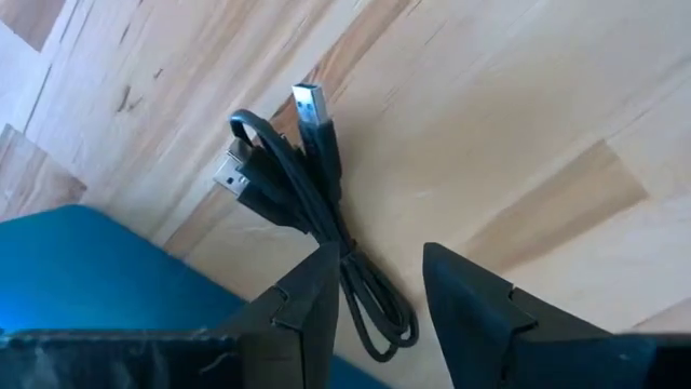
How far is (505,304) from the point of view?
65mm

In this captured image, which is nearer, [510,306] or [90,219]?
[510,306]

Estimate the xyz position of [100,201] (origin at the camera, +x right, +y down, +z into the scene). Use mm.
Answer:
(-121, 2, 170)

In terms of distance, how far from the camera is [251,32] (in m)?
0.135

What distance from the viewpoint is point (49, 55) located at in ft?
0.481

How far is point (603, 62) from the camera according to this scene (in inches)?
4.94

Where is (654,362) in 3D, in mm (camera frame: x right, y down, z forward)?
(32, 17, 36)

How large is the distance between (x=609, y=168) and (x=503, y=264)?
0.058 metres

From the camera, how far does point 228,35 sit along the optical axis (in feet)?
0.447

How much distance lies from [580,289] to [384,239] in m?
0.093

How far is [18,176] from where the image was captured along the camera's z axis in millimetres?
170

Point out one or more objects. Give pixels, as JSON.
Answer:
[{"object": "black USB cable", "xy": [313, 195]}]

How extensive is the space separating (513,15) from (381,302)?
12.7 cm

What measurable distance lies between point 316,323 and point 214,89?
114 millimetres

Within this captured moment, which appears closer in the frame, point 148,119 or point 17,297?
point 17,297

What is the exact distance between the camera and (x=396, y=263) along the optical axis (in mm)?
165

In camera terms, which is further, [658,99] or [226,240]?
[226,240]

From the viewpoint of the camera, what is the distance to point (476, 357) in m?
0.068
